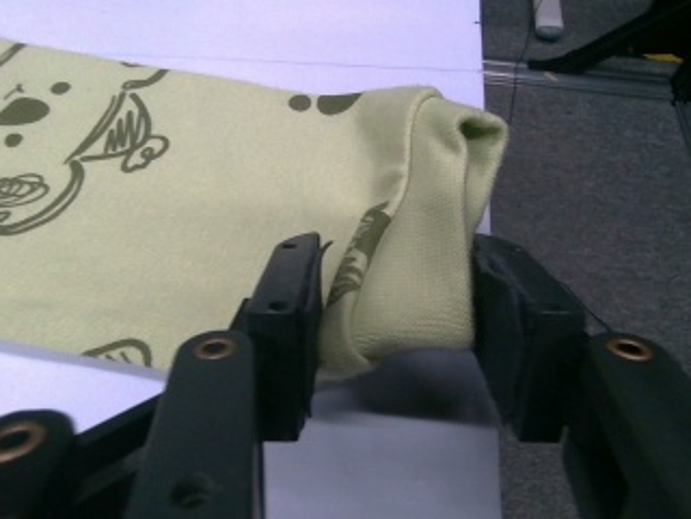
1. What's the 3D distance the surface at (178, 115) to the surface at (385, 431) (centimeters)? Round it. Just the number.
11
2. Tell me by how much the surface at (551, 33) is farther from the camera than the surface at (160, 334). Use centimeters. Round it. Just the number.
105
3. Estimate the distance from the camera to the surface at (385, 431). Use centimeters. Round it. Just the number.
10
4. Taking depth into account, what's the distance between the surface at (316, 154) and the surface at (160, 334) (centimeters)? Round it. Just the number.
6
